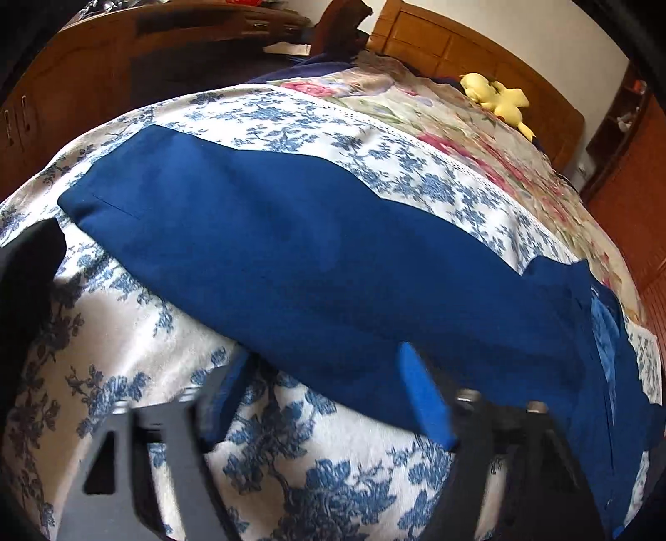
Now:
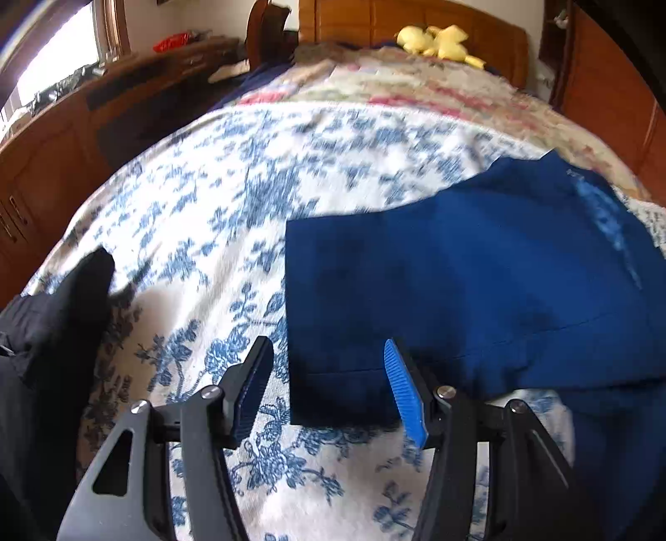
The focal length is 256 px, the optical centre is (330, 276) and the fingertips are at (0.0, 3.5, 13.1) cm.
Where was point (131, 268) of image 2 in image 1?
[87, 251]
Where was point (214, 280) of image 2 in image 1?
[179, 328]
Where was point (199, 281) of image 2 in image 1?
[159, 319]
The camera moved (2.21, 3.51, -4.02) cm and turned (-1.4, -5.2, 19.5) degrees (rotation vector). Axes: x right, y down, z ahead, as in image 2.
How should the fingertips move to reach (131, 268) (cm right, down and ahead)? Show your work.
Same point in image 1: (87, 251)
Lens distortion: too large to triangulate
Depth ≈ 14.8 cm
Right of the camera ≈ -14.8 cm
Down from the camera ≈ -0.6 cm
Offset = (right, down, depth) - fingertips = (-14.8, -0.6, 14.8) - (0.0, 3.5, 13.1) = (-14.8, -4.1, 1.7) cm
Would closing now pinch that exact spot? no
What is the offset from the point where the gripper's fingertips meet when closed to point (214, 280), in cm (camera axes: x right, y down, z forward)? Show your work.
Same point in image 1: (179, 328)
Lens distortion: too large to triangulate
Depth ≈ 14.0 cm
Right of the camera ≈ -6.8 cm
Down from the camera ≈ 0.2 cm
Offset = (right, down, depth) - fingertips = (-6.8, 0.2, 14.0) - (0.0, 3.5, 13.1) = (-6.8, -3.3, 0.9) cm
Would closing now pinch that exact spot? no
